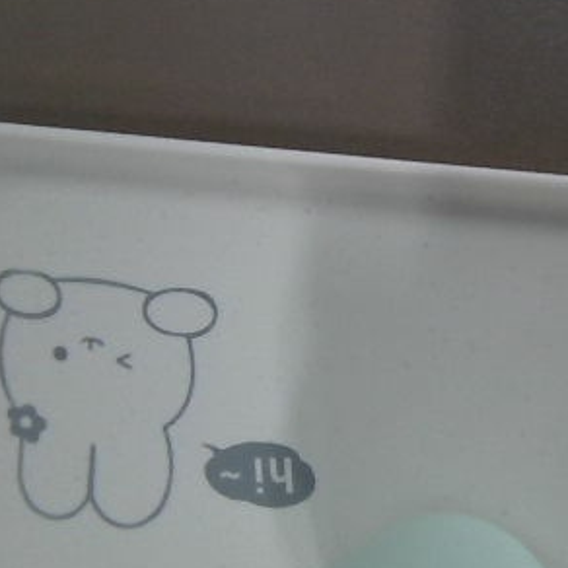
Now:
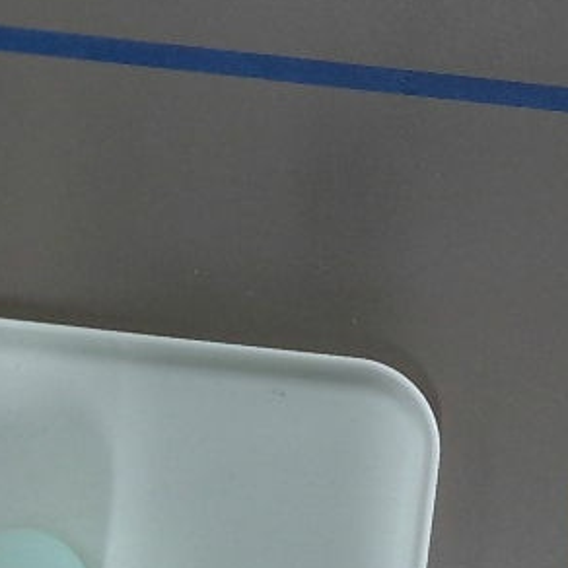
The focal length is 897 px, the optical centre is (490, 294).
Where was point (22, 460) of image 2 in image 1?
[440, 396]
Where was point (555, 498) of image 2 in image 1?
out of view
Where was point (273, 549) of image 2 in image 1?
out of view
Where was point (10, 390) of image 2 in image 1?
[418, 283]
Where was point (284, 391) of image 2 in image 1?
out of view
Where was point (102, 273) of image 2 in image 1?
[558, 86]
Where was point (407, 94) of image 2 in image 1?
out of view
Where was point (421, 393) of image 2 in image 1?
out of view
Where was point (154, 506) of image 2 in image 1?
out of view
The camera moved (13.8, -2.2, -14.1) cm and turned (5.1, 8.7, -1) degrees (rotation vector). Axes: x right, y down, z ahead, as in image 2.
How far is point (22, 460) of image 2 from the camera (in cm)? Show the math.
Same point in image 1: (440, 396)
Lens distortion: small
Without the rotation = (440, 396) rotated by (-5.1, -8.7, 1) degrees = (297, 479)
Disparity in x = 297 - 22 = 275 px
Pixels from centre = 297 - 490 = -193 px
Depth = (focal length * move right - pixels from centre * move ahead) / disparity = (897 * 13.8 - (-193) * (-14.1)) / 275 = (12378.6 - 2721.3) / 275 = 9657.3 / 275 = 35.1 cm
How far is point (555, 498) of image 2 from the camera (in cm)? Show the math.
Same point in image 1: out of view, so can't triangulate
Depth by eye ≈ 35.8 cm
